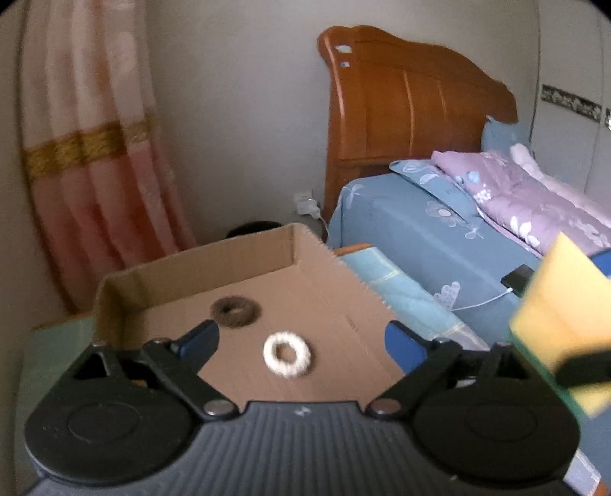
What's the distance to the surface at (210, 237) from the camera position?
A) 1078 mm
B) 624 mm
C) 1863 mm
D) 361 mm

A)

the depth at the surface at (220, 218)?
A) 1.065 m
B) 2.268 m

A)

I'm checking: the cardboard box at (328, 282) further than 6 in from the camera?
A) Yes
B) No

A)

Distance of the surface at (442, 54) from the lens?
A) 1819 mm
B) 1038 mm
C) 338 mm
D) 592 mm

B)

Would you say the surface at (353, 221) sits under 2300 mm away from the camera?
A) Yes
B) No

A)

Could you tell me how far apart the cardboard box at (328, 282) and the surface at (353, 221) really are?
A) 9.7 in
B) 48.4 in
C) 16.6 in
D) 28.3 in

D)

